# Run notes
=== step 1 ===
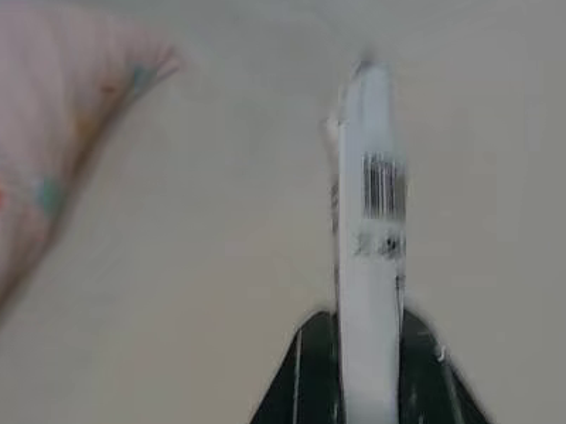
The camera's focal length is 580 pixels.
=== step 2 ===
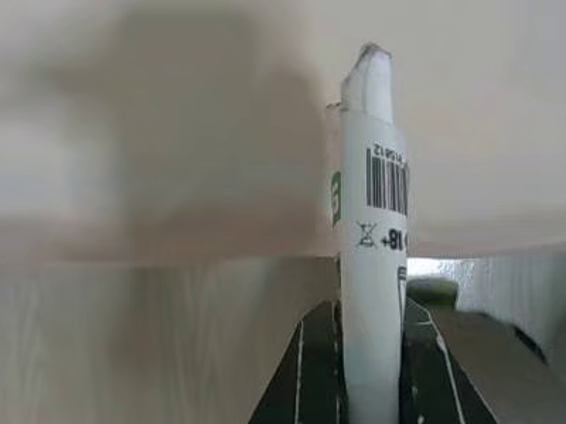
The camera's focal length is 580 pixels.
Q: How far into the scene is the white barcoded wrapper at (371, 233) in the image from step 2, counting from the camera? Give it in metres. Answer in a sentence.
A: From where the picture was taken, the white barcoded wrapper at (371, 233) in the image from step 2 is about 0.080 meters away.
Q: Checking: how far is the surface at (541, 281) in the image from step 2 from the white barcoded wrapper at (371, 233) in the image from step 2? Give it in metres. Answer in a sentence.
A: Taking depth into account, the surface at (541, 281) in the image from step 2 and the white barcoded wrapper at (371, 233) in the image from step 2 are 0.516 meters apart.
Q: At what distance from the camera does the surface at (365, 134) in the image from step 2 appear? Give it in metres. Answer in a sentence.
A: From where the picture was taken, the surface at (365, 134) in the image from step 2 is about 0.084 meters away.
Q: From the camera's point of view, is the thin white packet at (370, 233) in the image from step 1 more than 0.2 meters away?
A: No
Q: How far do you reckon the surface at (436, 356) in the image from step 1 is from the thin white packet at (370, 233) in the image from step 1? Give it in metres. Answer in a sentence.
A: From the surface at (436, 356) in the image from step 1 to the thin white packet at (370, 233) in the image from step 1 it is 0.023 meters.
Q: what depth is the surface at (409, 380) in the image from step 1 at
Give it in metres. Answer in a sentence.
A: Looking through the camera, the surface at (409, 380) in the image from step 1 is about 0.076 meters away.
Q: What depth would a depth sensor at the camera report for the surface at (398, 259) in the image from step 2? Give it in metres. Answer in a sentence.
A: Relative to the camera, the surface at (398, 259) in the image from step 2 sits at a depth of 0.081 meters.
